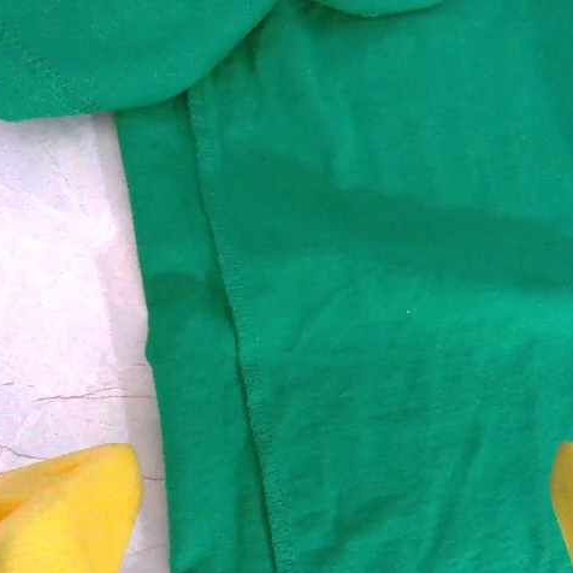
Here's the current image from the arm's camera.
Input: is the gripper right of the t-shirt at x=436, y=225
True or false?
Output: false
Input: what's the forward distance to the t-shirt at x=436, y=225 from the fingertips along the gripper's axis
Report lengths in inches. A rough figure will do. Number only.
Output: 4
